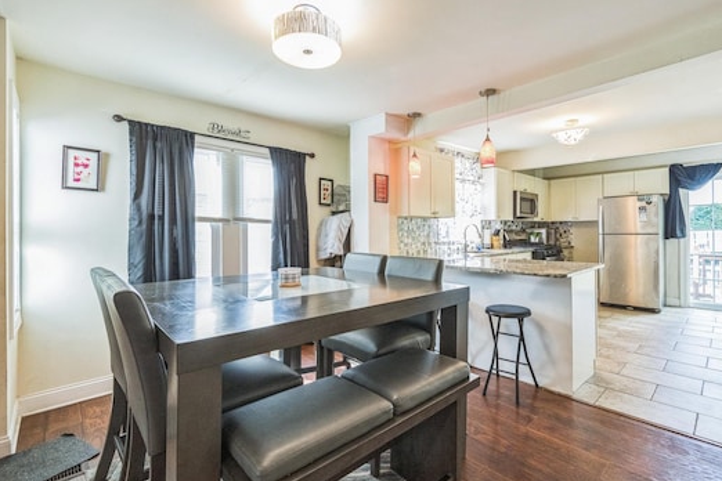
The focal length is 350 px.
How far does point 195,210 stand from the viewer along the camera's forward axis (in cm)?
332

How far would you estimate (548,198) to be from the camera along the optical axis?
6.19 m

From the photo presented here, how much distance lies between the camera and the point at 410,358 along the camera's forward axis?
164 centimetres

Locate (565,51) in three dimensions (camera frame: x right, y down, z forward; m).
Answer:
(1.39, -1.28, 2.18)

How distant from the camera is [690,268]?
4.90 metres

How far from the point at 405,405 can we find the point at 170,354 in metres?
0.83

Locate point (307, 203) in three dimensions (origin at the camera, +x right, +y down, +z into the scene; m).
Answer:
(-0.59, -0.44, 4.11)

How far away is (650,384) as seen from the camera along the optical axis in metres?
2.59

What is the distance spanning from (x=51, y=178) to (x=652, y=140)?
19.8ft

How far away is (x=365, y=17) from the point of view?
6.23 feet

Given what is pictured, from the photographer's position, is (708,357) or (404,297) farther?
(708,357)

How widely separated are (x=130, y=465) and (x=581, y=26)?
10.1 ft

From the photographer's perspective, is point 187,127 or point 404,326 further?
point 187,127

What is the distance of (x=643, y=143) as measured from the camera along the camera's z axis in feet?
13.2

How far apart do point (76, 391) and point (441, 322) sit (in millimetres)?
2809

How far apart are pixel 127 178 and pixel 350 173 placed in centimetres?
214

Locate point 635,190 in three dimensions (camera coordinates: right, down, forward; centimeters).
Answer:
(439, -80, 509)

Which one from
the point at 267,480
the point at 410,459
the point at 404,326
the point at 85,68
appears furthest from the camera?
the point at 85,68

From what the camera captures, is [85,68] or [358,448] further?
[85,68]

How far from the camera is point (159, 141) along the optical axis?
3.06 m

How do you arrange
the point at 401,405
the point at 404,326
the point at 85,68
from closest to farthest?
the point at 401,405, the point at 404,326, the point at 85,68

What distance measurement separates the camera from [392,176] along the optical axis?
403 centimetres

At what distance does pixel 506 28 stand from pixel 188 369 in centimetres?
230
